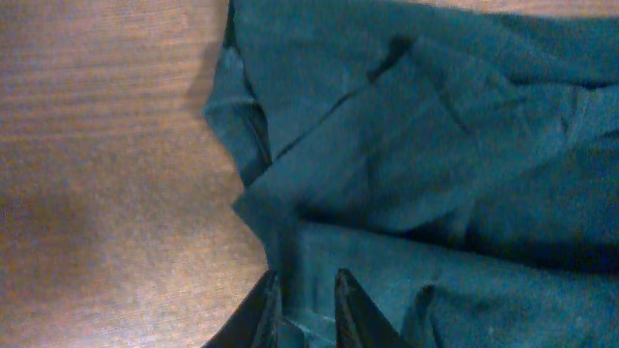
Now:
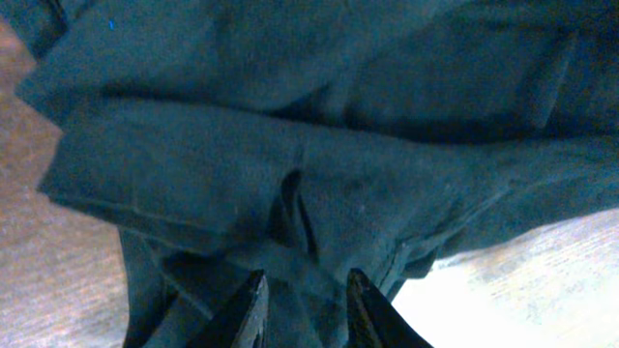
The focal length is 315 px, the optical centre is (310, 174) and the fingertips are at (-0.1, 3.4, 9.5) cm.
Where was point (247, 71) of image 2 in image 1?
[391, 198]
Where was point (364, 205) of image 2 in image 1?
[492, 328]
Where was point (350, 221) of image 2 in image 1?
[478, 342]
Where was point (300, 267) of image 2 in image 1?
out of view
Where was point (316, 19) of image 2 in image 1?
[450, 161]
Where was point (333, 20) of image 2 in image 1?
[464, 161]
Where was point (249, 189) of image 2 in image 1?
[389, 301]
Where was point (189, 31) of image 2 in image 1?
[348, 165]
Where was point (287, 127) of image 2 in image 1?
[428, 250]
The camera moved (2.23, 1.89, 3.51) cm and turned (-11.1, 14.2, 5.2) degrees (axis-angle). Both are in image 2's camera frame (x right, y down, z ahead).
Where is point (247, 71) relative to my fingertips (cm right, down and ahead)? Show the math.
Same point in image 1: (391, 198)
Lens distortion: small
Corrected for the turn = (391, 198) rotated by (11.1, -14.2, -5.2) degrees = (310, 133)
Disparity in x = 310 - 247 = 63 px
Pixels from centre = 310 - 310 = 0 px
Depth = (focal length * move right - pixels from centre * move ahead) / disparity = (315 * 2.23 - 0 * 3.51) / 63 = (702.45 - 0) / 63 = 702.45 / 63 = 11.2 cm
Right of the camera = (x - centre x) * depth / focal length = (247 - 310) * 11.2 / 315 = -2.2 cm
Down from the camera = (y - centre y) * depth / focal length = (71 - 174) * 11.2 / 315 = -3.7 cm
From the fingertips = (right, down, depth) - fingertips = (-2.2, -3.7, 11.2) - (-0.1, 3.4, 9.5) = (-2.1, -7.1, 1.7) cm
Between the fingers? no
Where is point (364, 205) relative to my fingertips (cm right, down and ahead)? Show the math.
Same point in image 1: (492, 328)
Lens distortion: small, but there's too little parallax to triangulate reliably
Estimated depth ≈ 12.8 cm
Right of the camera = (x - centre x) * depth / focal length = (364 - 310) * 12.8 / 315 = 2.2 cm
Down from the camera = (y - centre y) * depth / focal length = (205 - 174) * 12.8 / 315 = 1.3 cm
From the fingertips = (right, down, depth) - fingertips = (2.2, 1.3, 12.8) - (-0.1, 3.4, 9.5) = (2.3, -2.1, 3.3) cm
Between the fingers? no
